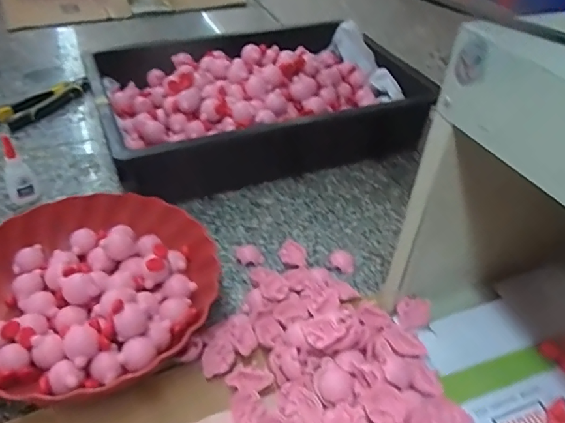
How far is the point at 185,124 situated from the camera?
2.061 feet

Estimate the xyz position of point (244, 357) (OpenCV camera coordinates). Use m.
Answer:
(-0.033, 0.127, 0.424)

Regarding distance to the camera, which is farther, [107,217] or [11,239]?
[107,217]

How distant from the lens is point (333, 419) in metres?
0.371

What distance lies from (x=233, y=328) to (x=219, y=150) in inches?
8.82

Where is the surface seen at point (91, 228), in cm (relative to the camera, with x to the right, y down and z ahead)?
(-20.6, 1.8, 52.8)

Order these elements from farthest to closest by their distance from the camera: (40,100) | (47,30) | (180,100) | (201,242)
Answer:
1. (47,30)
2. (40,100)
3. (180,100)
4. (201,242)

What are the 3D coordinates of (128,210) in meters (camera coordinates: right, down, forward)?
(-0.168, -0.001, 0.534)

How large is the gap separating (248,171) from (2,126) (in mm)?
368

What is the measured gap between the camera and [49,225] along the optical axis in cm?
50.7

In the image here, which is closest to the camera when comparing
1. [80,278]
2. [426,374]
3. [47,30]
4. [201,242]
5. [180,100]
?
[426,374]

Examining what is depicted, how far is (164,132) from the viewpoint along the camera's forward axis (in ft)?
2.069

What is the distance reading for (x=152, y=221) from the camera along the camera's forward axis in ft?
1.757

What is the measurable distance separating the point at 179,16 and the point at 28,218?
0.754m

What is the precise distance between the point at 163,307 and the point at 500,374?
29.8 centimetres

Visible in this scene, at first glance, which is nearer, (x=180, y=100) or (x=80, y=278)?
(x=80, y=278)

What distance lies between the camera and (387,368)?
0.381 meters

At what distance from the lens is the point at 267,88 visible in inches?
25.46

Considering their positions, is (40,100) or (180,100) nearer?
(180,100)

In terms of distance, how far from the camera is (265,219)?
23.26 inches

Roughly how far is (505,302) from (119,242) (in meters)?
0.381

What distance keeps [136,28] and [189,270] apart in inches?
30.45

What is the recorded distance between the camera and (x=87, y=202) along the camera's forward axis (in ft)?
1.720
